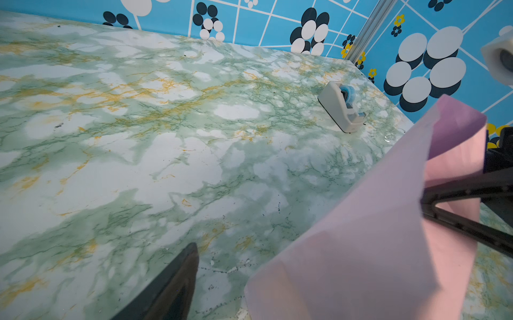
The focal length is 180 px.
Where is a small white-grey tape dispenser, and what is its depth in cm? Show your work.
Pixel: (337, 96)
Opposite edges: (327, 84), (360, 125)
Size in pixels = √((360 − 327)² + (125 − 84)²) = 53 px
Real size ≈ 11.5 cm
Depth = focal length × real size ÷ size in pixels = 180 × 11.5 ÷ 53 = 39.1 cm
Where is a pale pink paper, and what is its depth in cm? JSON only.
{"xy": [355, 269], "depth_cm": 8.0}
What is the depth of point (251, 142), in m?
0.297
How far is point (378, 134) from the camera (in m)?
0.444
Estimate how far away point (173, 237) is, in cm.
18.6
